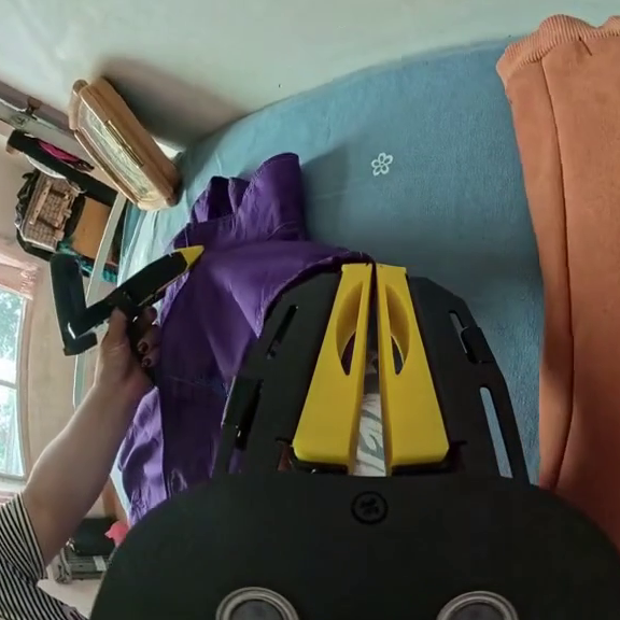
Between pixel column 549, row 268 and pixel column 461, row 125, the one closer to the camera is pixel column 549, row 268.
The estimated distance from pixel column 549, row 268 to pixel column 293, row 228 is 10.1 in.
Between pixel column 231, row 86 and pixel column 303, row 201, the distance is 14.3 in.
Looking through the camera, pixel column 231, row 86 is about 19.1 in away.
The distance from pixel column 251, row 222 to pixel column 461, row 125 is 10.3 in.
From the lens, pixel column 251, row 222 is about 14.3 in away.
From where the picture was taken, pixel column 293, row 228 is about 12.9 in away.
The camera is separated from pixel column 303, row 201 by 13.8 in.
